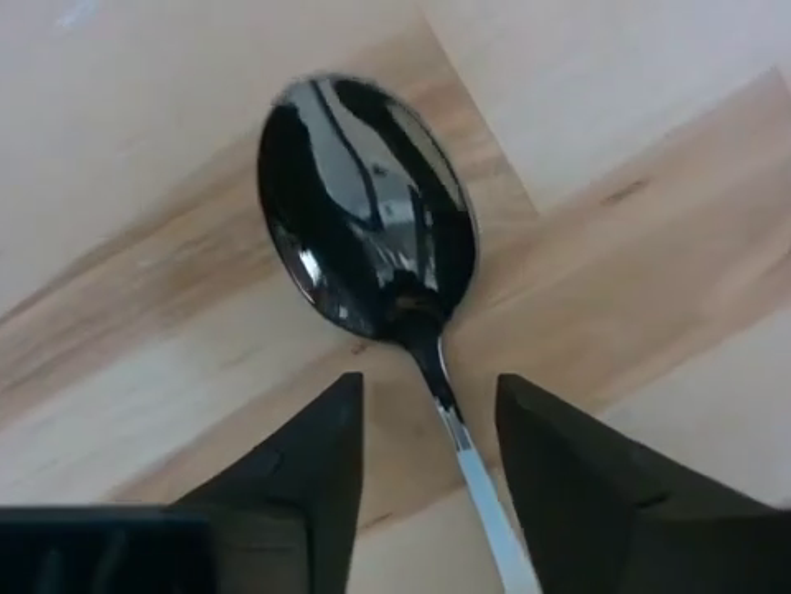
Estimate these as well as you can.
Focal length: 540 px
[request] Which way must you shift to be aligned with the spoon: left or right?
[reply] left
